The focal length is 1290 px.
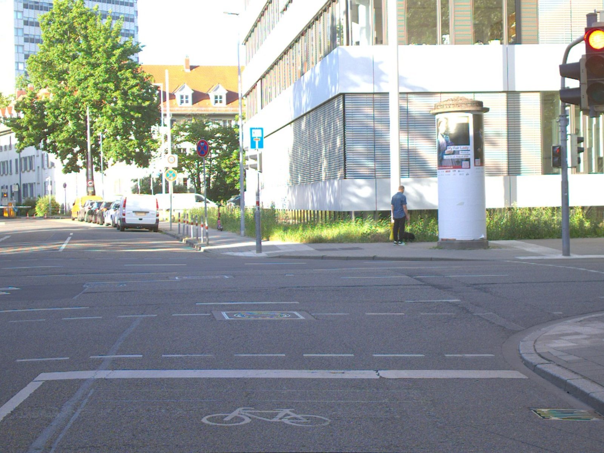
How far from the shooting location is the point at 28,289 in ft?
74.4

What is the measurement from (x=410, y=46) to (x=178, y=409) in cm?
3852

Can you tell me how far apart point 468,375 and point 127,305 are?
8.11 meters

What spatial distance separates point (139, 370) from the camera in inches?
459

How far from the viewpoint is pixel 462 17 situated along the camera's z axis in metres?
52.3

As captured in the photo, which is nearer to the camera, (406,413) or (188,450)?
(188,450)

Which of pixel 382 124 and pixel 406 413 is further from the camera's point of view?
pixel 382 124

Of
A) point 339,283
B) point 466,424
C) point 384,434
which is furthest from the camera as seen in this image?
point 339,283

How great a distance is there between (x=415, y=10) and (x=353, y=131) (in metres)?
4.94

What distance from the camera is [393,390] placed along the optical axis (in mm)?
10736

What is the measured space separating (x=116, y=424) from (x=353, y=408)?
6.20ft

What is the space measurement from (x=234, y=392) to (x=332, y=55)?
1759 inches

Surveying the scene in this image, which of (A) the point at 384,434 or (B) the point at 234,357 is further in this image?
(B) the point at 234,357

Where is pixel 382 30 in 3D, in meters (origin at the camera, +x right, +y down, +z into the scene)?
(2.97, -7.14, 47.43)

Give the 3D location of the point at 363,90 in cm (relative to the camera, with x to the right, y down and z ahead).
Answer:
(223, -489, 4690)

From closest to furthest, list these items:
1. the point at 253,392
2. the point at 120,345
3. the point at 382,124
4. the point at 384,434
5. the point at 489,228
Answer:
1. the point at 384,434
2. the point at 253,392
3. the point at 120,345
4. the point at 489,228
5. the point at 382,124

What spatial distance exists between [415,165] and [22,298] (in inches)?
1118

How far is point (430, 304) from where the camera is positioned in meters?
18.5

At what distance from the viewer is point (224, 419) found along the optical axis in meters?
9.18

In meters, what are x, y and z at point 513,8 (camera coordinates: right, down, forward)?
(8.51, -8.70, 52.08)

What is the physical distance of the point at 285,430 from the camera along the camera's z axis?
8805 mm

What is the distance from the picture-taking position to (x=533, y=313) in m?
17.2

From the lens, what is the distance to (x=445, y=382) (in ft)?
36.6
